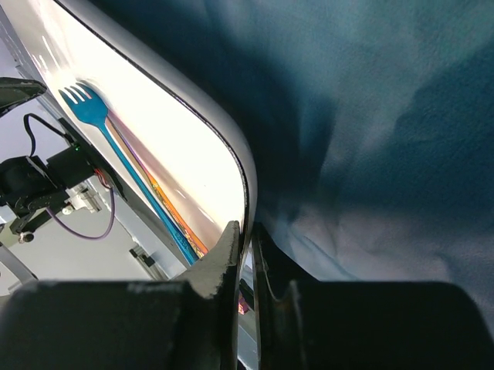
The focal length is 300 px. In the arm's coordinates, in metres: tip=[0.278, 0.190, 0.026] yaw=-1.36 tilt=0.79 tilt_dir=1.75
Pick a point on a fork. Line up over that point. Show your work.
Fork: pixel (82, 100)
Spot straight below the gripper: (273, 205)
Error right in the picture ≈ -0.172 m
Error up in the picture ≈ -0.002 m
Picture right, in the arm's axes = (cos(yaw), sin(yaw)) = (cos(-1.36), sin(-1.36)) = (0.209, -0.978)
Picture up, in the arm's axes = (-sin(yaw), cos(yaw)) = (0.978, 0.209)
Move = error right * picture right + error up * picture up = -0.172 * (0.209, -0.978) + (-0.002) * (0.978, 0.209) = (-0.038, 0.168) m
Goal = tip + move = (0.278, 0.190) + (-0.038, 0.168) = (0.240, 0.358) m
Length of the move = sqrt((-0.038)^2 + 0.168^2) = 0.172 m
Lined up before moving (within 0.02 m)? 0.172 >= 0.02, so no
